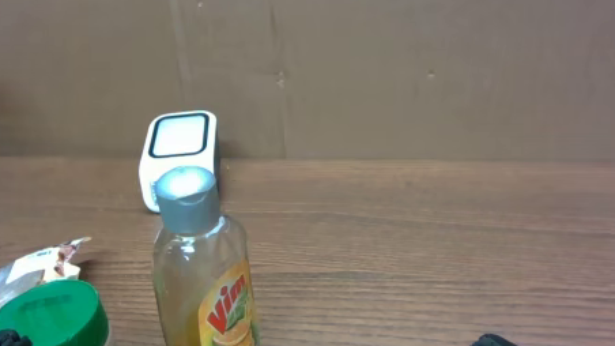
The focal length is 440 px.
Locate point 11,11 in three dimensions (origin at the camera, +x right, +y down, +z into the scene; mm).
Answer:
(-454, -249, 637)

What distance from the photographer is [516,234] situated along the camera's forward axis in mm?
444

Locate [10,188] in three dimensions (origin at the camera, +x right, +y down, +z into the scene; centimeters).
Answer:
(-44.6, 2.3, 61.3)

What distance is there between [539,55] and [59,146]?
28.56 inches

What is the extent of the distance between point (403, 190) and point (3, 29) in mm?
651

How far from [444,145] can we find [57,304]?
0.49 m

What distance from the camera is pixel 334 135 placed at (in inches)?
24.59

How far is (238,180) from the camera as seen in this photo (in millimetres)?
592

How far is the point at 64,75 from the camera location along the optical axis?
2.185 feet

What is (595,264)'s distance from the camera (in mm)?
396

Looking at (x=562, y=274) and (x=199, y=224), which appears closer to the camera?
(x=199, y=224)

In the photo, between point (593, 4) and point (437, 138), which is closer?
point (593, 4)

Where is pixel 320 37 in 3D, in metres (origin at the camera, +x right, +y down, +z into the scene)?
(0.014, -0.171, 0.572)

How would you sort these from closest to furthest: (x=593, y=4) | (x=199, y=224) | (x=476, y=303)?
(x=199, y=224)
(x=476, y=303)
(x=593, y=4)

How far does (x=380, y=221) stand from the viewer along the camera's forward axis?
1.565 ft

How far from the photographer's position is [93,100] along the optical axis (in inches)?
26.57

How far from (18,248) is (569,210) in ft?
1.95

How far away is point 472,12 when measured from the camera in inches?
20.89

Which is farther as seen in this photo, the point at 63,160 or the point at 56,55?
the point at 63,160

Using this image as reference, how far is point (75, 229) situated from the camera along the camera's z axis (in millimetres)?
493

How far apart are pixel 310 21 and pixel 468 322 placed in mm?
395

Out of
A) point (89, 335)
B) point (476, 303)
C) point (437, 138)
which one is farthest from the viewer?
point (437, 138)

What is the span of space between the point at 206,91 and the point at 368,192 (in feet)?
0.91
